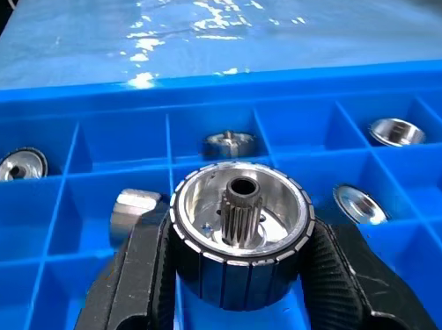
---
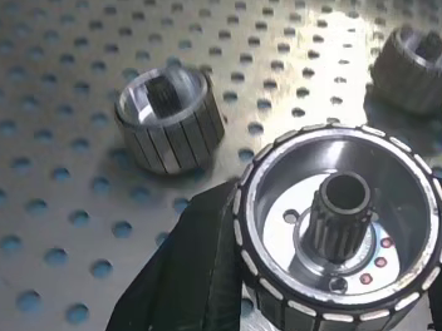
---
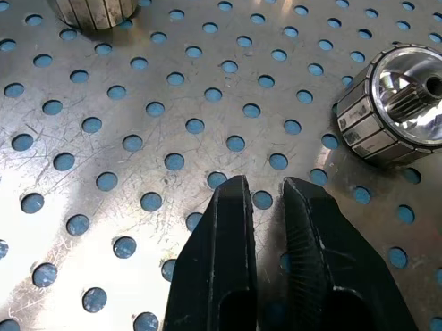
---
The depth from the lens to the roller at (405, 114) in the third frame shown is 10.6 centimeters.
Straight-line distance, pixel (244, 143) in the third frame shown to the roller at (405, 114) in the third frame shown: 5.0 centimeters.
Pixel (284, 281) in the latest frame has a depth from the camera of 10.3 centimeters.
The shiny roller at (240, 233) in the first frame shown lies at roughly 8.2 centimeters from the camera.
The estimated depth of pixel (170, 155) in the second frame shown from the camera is 18.4 centimeters.
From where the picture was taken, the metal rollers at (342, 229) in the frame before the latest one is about 8.5 centimeters away.
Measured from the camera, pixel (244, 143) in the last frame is 11.8 centimeters away.
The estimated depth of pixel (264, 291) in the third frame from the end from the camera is 8.0 centimeters.
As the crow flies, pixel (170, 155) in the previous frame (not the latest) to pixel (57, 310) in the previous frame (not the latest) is 6.4 centimeters.
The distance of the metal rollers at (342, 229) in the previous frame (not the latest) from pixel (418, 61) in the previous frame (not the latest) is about 14.8 centimeters.
